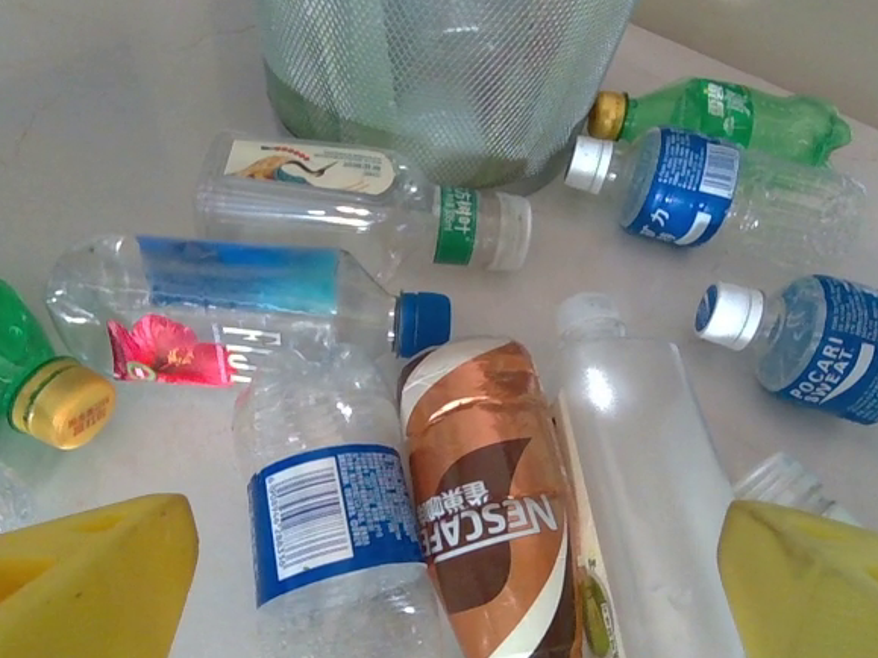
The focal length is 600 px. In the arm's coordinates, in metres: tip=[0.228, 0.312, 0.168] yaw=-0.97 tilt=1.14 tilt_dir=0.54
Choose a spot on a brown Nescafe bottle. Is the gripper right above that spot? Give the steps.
Brown Nescafe bottle: pixel (487, 467)
Spot straight below the gripper: (411, 647)
Offset right in the image ≈ 0.022 m
Offset up in the image ≈ 0.053 m
Image right, in the arm's axes = (cos(yaw), sin(yaw)) = (cos(-0.97), sin(-0.97)) = (0.565, -0.825)
Image up, in the arm's axes = (-sin(yaw), cos(yaw)) = (0.825, 0.565)
Move = offset right × image right + offset up × image up = 0.022 × (0.565, -0.825) + 0.053 × (0.825, 0.565) = (0.056, 0.012) m
New position = tip + move = (0.228, 0.312) + (0.056, 0.012) = (0.284, 0.324) m
Length of the move = √(0.056² + 0.012²) = 0.057 m
Lined up (within 0.02 m)? 0.057 ≥ 0.02, so no
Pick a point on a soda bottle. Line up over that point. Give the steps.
Soda bottle: pixel (149, 308)
Spot straight below the gripper: (411, 647)
Offset right in the image ≈ -0.110 m
Offset up in the image ≈ 0.114 m
Image right, in the arm's axes = (cos(yaw), sin(yaw)) = (cos(-0.97), sin(-0.97)) = (0.565, -0.825)
Image up, in the arm's axes = (-sin(yaw), cos(yaw)) = (0.825, 0.565)
Move = offset right × image right + offset up × image up = -0.110 × (0.565, -0.825) + 0.114 × (0.825, 0.565) = (0.032, 0.155) m
New position = tip + move = (0.228, 0.312) + (0.032, 0.155) = (0.260, 0.467) m
Length of the move = √(0.032² + 0.155²) = 0.158 m
Lined up before the move (within 0.02 m)? 0.158 ≥ 0.02, so no
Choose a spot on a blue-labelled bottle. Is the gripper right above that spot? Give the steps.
Blue-labelled bottle: pixel (683, 187)
Spot straight below the gripper: (411, 647)
Offset right in the image ≈ 0.135 m
Offset up in the image ≈ 0.223 m
Image right, in the arm's axes = (cos(yaw), sin(yaw)) = (cos(-0.97), sin(-0.97)) = (0.565, -0.825)
Image up, in the arm's axes = (-sin(yaw), cos(yaw)) = (0.825, 0.565)
Move = offset right × image right + offset up × image up = 0.135 × (0.565, -0.825) + 0.223 × (0.825, 0.565) = (0.260, 0.015) m
New position = tip + move = (0.228, 0.312) + (0.260, 0.015) = (0.488, 0.327) m
Length of the move = √(0.260² + 0.015²) = 0.260 m
Lined up (within 0.02 m)? 0.260 ≥ 0.02, so no
